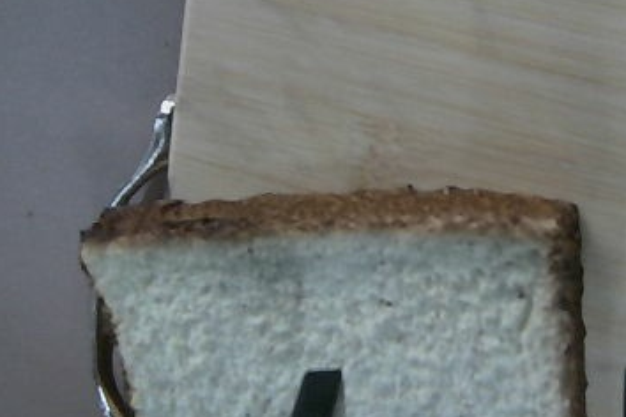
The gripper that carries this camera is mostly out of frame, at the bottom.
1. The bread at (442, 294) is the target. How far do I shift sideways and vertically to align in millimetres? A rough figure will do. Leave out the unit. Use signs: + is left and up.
(7, 21)
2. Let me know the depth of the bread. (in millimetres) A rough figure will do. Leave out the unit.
166
